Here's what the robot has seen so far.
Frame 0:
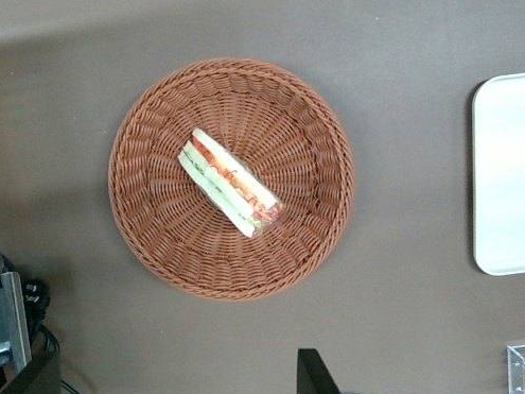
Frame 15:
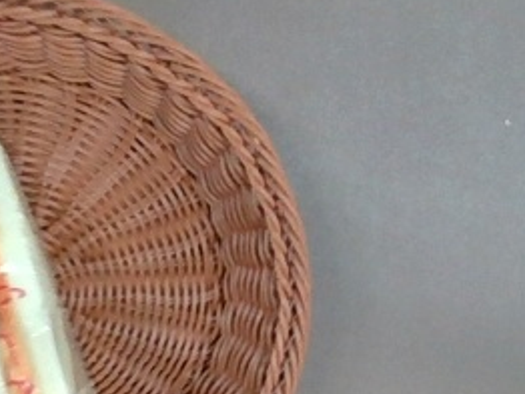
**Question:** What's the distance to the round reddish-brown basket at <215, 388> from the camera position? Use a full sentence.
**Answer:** The estimated depth of the round reddish-brown basket at <215, 388> from the camera is 39.7 cm.

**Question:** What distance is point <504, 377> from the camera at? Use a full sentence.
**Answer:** The depth of point <504, 377> is 45.2 cm.

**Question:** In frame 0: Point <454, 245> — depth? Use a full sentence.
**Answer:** The camera sees point <454, 245> at a depth of 58.0 cm.

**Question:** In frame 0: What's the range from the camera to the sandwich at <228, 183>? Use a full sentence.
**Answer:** The sandwich at <228, 183> has a depth from the camera of 44.8 cm.

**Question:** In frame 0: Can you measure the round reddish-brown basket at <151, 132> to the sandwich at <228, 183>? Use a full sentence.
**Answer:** The real-world distance between the round reddish-brown basket at <151, 132> and the sandwich at <228, 183> is approximately 13.1 cm.

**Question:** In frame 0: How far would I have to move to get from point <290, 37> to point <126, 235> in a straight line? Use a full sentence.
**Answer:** The distance of point <290, 37> from point <126, 235> is about 31.8 cm.

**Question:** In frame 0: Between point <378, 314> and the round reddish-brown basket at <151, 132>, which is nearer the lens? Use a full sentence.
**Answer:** Out of the round reddish-brown basket at <151, 132> and point <378, 314>, closest to the camera is the round reddish-brown basket at <151, 132>.

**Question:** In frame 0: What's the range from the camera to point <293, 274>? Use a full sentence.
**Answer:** Along the camera's viewing axis, point <293, 274> is 51.9 cm out.

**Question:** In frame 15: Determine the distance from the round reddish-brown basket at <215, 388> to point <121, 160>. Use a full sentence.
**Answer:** The distance from the round reddish-brown basket at <215, 388> to point <121, 160> is 12.7 cm.

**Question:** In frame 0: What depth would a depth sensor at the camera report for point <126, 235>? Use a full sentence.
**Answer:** The camera is separated from point <126, 235> by 49.3 cm.

